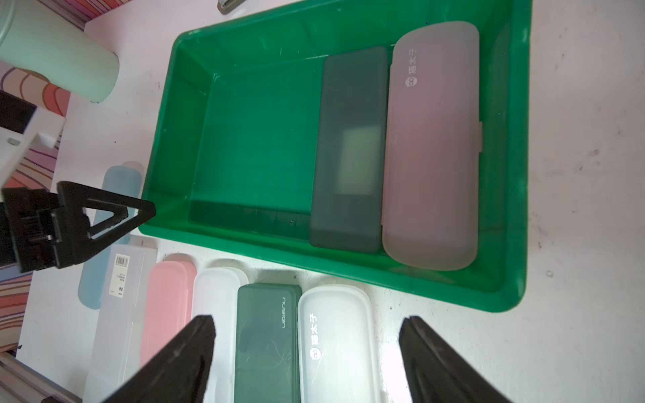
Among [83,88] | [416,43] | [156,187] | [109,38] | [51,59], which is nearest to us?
[416,43]

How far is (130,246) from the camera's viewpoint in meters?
0.347

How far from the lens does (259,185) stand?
291 mm

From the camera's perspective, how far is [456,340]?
0.199 metres

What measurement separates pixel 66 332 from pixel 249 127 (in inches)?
17.94

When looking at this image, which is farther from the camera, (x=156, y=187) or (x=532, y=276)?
(x=156, y=187)

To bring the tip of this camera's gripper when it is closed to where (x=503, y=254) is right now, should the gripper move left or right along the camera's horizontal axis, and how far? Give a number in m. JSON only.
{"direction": "right", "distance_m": 0.126}

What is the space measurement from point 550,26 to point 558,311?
9.33 inches

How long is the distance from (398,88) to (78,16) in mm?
775

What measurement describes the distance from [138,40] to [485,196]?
62.8 centimetres

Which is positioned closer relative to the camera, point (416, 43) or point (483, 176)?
point (483, 176)

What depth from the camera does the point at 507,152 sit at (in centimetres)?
15.6

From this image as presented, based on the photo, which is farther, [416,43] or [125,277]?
[125,277]

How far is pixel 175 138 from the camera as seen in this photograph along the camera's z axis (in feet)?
1.009

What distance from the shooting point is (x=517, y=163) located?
152 millimetres

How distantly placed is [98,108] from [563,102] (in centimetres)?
71.3

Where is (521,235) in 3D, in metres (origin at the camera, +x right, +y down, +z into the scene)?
(0.133, 0.020, 0.145)

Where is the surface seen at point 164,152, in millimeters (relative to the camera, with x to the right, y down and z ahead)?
(-196, -59, 295)

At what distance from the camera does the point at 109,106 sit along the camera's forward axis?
0.446 m

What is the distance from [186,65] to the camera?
31.4 cm

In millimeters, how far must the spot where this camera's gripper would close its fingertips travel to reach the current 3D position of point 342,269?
89

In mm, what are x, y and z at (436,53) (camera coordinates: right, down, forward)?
(115, -131, 213)

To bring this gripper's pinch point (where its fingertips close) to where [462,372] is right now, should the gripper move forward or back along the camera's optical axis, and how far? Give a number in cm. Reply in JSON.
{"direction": "back", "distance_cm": 3.6}

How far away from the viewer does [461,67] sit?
201mm

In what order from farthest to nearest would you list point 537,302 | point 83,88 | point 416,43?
point 83,88 > point 416,43 > point 537,302

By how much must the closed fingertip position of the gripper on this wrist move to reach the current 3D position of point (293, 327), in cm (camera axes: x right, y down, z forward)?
(-2.3, 7.2, 13.9)

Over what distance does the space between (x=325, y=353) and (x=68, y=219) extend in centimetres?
26.7
